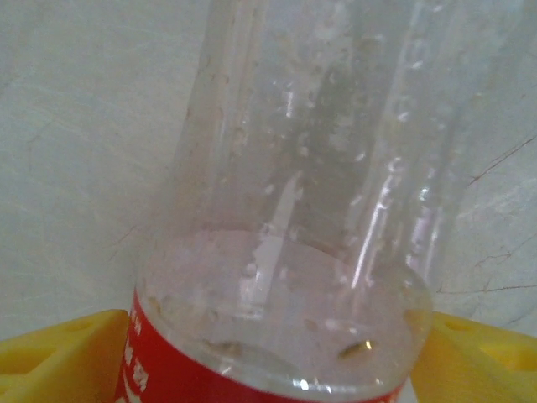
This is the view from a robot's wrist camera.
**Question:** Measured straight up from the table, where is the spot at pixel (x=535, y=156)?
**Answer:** 0.0 centimetres

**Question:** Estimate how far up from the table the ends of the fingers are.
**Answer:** 2.2 centimetres

